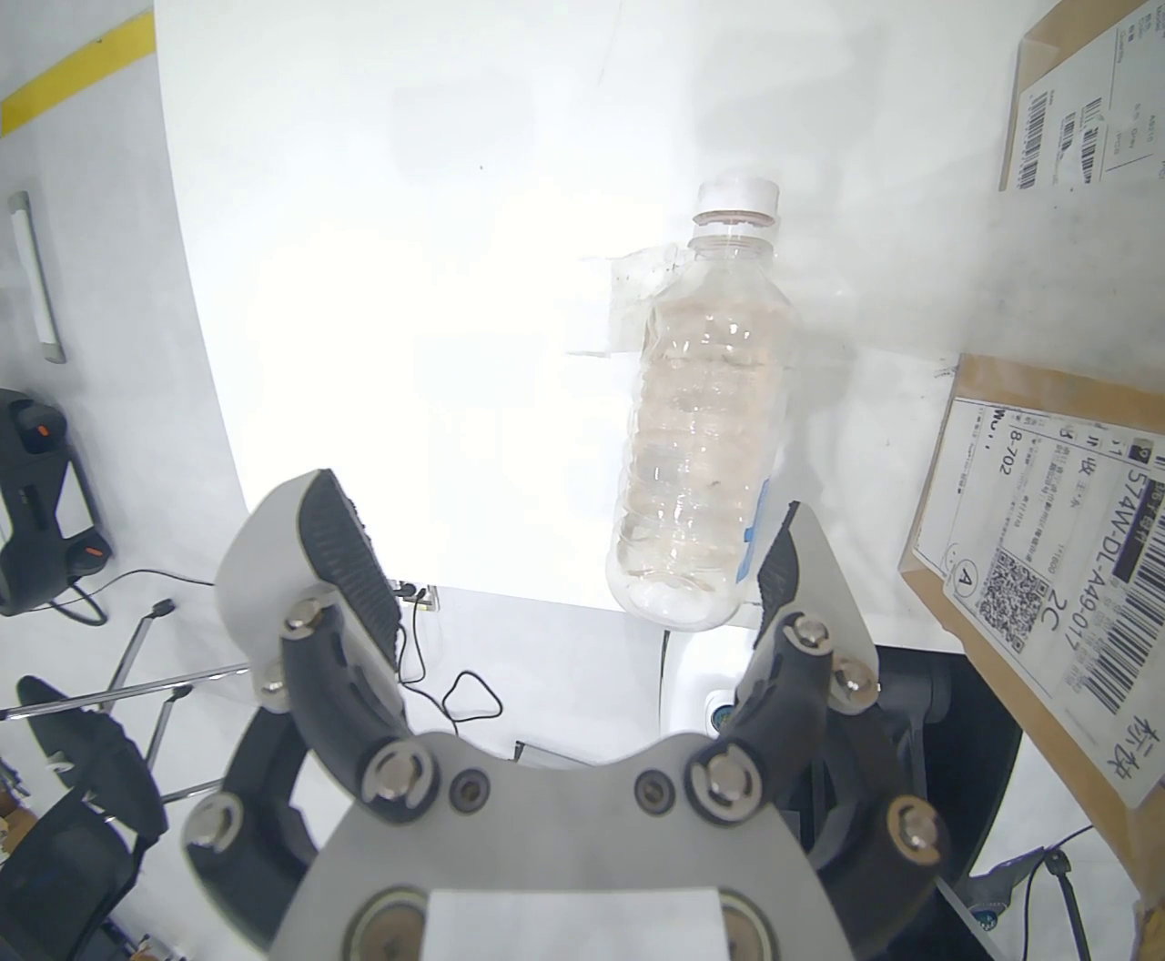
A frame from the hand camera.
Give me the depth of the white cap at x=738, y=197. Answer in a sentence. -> The camera sees the white cap at x=738, y=197 at a depth of 14.6 cm.
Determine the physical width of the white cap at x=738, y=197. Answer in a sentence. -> The breadth of the white cap at x=738, y=197 is about 1.9 cm.
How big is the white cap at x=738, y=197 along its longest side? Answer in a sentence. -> The longest measurement of the white cap at x=738, y=197 is around 2.8 cm.
